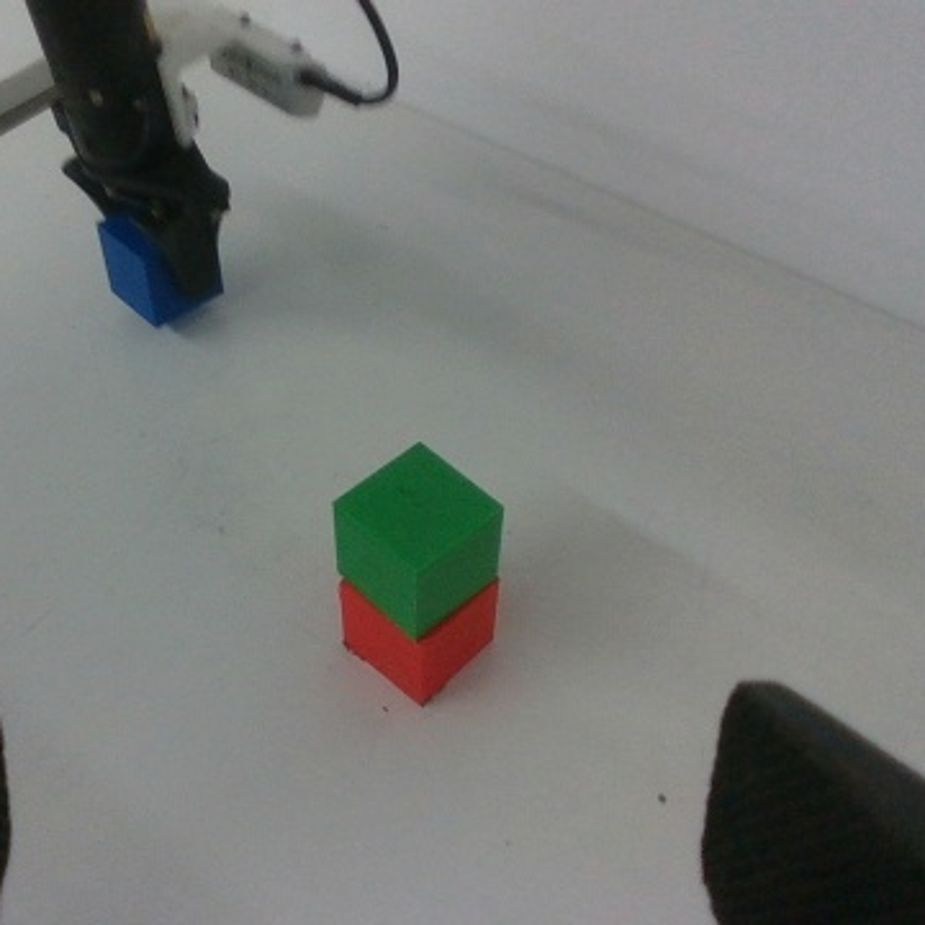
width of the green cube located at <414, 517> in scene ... 6.7 cm
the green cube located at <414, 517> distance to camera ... 46.8 cm
